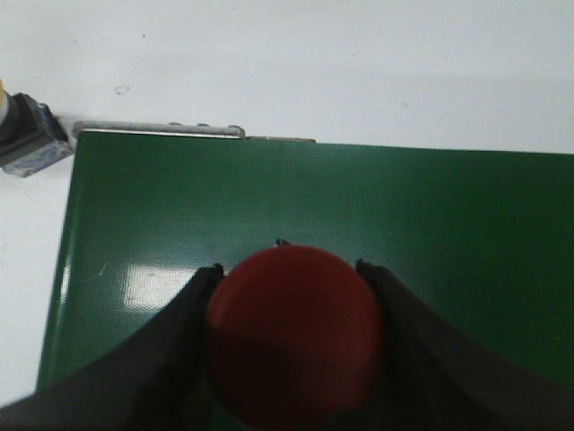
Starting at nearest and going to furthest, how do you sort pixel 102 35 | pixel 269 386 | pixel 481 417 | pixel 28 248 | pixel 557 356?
1. pixel 481 417
2. pixel 269 386
3. pixel 557 356
4. pixel 28 248
5. pixel 102 35

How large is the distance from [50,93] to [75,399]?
0.266 m

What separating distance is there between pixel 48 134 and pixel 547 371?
27.0 centimetres

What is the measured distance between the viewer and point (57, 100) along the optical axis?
0.280 metres

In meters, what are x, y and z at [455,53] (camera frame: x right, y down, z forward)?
(0.111, -0.094, 0.293)

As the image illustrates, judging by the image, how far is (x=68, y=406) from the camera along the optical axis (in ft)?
0.200

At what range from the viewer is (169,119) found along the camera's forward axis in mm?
278

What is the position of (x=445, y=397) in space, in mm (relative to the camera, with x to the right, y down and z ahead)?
(25, 32, 71)

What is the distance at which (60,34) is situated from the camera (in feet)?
0.952

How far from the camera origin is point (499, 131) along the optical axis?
281 millimetres

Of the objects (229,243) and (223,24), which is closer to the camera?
(229,243)

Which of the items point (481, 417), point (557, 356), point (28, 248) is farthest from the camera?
point (28, 248)

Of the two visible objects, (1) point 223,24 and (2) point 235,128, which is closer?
(2) point 235,128

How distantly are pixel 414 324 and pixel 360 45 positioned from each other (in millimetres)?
242

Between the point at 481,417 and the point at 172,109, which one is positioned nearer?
the point at 481,417

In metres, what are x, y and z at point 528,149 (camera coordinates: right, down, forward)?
(0.151, -0.029, 0.278)

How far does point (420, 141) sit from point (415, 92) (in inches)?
1.33

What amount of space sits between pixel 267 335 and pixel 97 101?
9.28 inches

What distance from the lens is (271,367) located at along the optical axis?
9.4 centimetres

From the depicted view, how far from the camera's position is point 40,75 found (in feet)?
0.930

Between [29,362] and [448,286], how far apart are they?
0.226m

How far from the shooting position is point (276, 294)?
0.098 metres

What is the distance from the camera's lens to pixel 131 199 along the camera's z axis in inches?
7.79
